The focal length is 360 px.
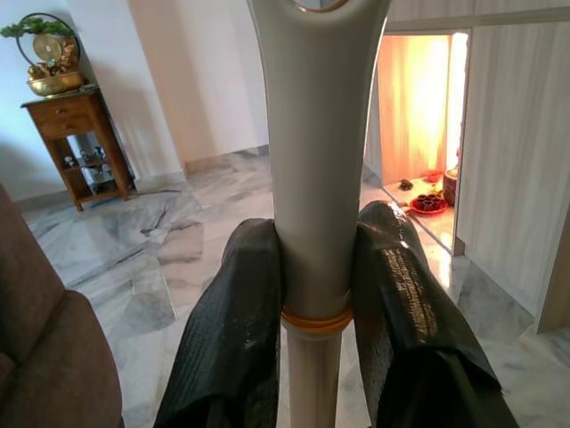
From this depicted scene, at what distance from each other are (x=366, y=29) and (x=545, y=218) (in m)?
1.00

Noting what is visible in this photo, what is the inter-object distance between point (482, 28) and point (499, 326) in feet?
2.62

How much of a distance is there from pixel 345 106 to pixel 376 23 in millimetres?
15

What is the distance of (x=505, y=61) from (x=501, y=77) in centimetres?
3.8

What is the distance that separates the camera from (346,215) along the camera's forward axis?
0.08 meters

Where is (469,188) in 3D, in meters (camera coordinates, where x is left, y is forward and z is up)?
(-0.569, 1.131, 0.075)

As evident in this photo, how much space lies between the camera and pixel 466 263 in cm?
125.3

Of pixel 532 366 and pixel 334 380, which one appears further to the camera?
pixel 532 366

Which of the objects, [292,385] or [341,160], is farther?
[292,385]

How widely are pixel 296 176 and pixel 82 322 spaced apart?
0.92 m

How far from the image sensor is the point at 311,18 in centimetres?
6.0

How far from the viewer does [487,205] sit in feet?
3.48

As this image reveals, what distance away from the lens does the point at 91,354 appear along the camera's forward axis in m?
0.82

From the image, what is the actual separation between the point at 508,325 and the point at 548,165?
0.46m

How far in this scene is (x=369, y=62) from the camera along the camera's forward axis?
0.07 metres

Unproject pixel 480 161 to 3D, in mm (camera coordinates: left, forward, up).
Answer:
(-559, 1049, 147)

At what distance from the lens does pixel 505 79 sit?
2.930ft

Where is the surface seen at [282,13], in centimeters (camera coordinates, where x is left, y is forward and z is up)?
(0.1, 6.1, 3.3)

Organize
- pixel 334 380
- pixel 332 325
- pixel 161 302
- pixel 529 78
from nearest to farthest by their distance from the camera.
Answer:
pixel 332 325
pixel 334 380
pixel 529 78
pixel 161 302

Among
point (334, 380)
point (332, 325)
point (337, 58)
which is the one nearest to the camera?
point (337, 58)

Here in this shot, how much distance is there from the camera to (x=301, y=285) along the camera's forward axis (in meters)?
0.09

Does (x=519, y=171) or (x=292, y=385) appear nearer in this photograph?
(x=292, y=385)

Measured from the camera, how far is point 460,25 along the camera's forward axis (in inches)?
39.94
